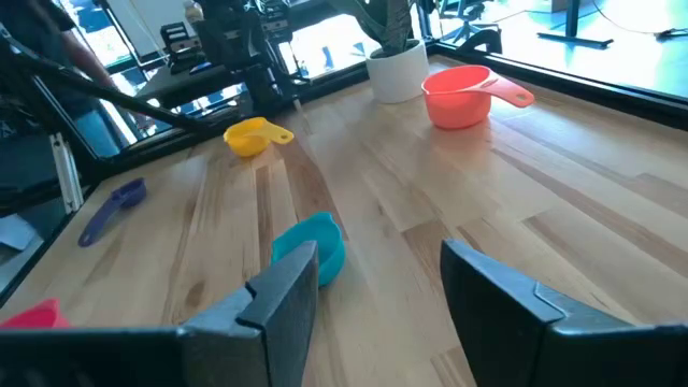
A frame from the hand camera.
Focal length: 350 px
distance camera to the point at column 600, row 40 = 2.728m
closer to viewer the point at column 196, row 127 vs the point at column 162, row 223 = the point at column 162, row 223
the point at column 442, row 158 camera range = 0.396m
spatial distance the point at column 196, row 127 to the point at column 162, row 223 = 0.288m
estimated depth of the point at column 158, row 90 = 1.011m
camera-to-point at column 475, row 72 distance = 0.442m
